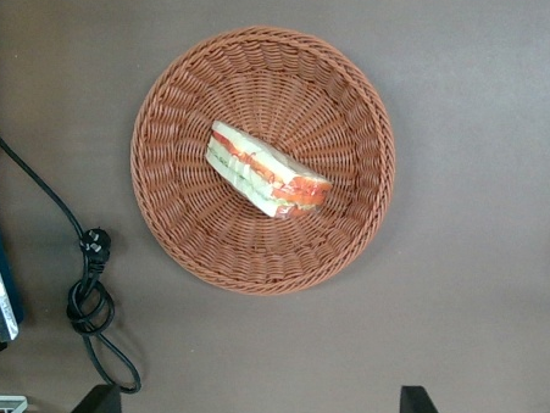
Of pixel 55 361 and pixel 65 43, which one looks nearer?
pixel 65 43

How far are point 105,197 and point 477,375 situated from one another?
53.3 centimetres

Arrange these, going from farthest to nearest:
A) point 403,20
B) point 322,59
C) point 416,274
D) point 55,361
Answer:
point 55,361
point 416,274
point 403,20
point 322,59

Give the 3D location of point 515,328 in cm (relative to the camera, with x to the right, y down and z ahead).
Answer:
(31.1, 15.7, 58.4)

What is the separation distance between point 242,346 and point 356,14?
1.416 feet

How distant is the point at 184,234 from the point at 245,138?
0.140 m

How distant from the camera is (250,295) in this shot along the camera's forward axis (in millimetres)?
605

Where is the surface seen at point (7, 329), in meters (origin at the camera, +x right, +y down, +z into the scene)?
(-0.300, 0.139, 0.537)

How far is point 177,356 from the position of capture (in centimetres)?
62.5

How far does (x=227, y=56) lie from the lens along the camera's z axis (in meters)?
0.531

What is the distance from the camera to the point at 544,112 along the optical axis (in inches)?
21.58

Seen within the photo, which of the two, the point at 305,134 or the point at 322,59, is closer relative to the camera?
the point at 322,59

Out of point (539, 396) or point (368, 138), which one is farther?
point (539, 396)

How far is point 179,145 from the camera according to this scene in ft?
1.877

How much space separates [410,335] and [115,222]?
405 millimetres

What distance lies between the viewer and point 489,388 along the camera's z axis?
23.53 inches

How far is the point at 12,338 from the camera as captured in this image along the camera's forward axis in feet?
1.777

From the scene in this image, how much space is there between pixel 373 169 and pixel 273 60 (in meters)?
0.165

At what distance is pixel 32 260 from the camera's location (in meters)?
0.622

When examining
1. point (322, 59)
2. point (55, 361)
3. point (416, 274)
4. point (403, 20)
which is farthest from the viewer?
point (55, 361)

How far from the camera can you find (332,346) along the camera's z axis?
1.990ft

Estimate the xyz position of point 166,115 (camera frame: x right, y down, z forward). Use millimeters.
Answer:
(-122, -102, 548)

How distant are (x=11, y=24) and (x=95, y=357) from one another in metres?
0.418
